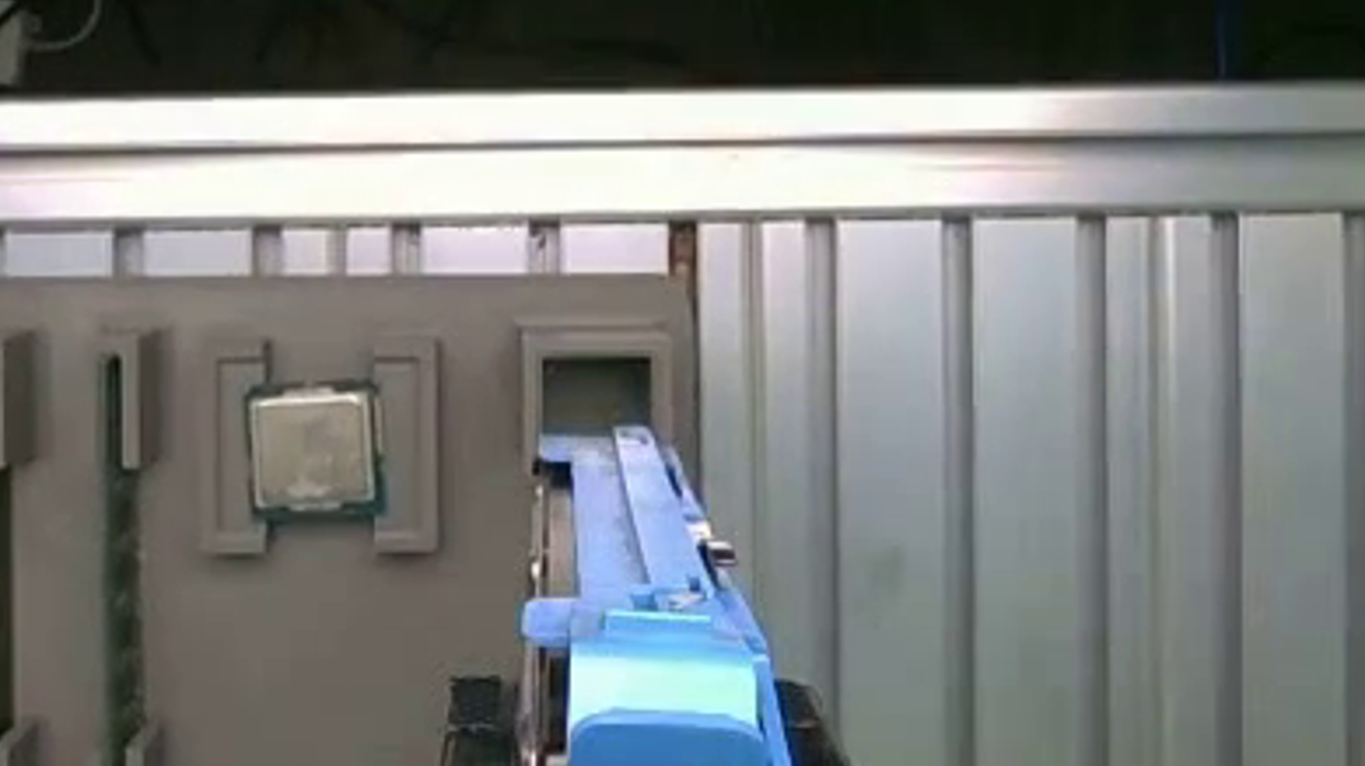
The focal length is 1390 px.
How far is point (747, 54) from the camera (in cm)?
122.5
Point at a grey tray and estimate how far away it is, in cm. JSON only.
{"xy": [327, 708], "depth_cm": 38.7}
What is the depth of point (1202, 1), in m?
1.24
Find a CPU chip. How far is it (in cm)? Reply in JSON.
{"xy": [313, 449], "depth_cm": 37.4}
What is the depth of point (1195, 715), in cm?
40.1
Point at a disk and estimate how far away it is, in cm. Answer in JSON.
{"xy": [642, 515], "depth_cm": 18.9}
